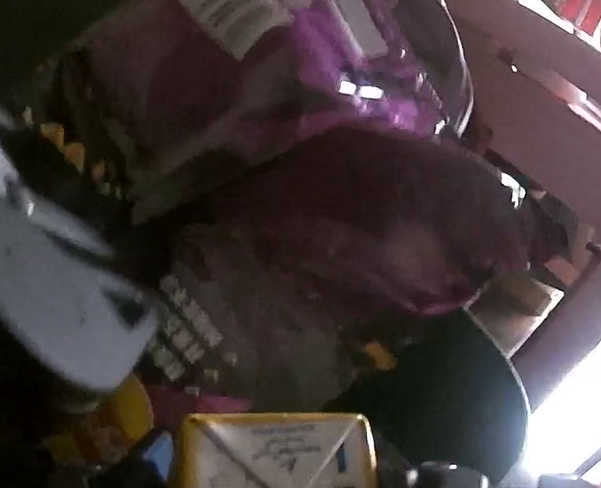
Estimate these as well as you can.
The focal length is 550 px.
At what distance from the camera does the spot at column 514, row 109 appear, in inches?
23.0 inches.
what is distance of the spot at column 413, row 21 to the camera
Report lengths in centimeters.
37.2 centimeters.
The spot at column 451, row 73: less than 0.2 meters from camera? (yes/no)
No.
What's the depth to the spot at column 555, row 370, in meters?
0.598 meters.
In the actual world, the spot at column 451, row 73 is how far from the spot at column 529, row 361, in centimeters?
38.8 centimeters.
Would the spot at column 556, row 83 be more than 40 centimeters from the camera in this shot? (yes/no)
Yes.
